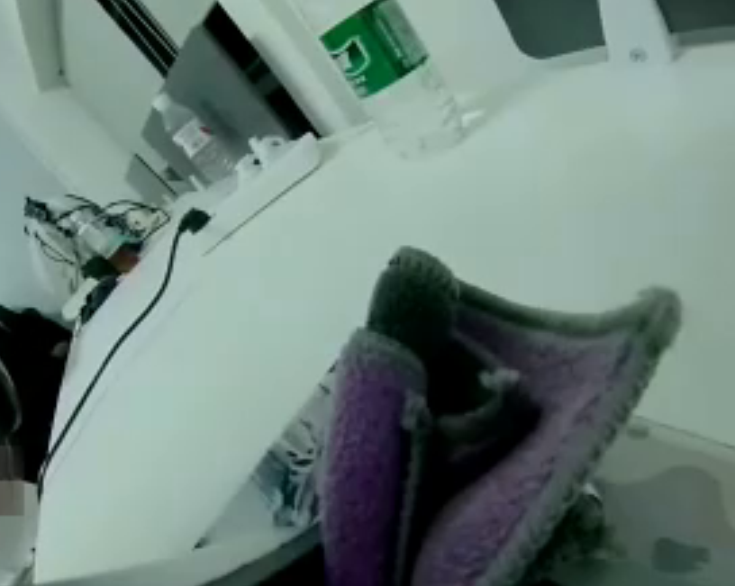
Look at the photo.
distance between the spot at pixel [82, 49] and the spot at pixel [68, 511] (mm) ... 2005
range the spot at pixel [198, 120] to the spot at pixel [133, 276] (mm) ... 433
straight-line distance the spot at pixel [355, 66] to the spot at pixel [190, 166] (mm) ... 966
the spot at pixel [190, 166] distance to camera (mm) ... 1084
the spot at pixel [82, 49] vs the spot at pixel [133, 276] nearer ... spot at pixel [133, 276]
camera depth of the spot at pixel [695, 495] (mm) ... 75
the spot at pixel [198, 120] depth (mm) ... 709
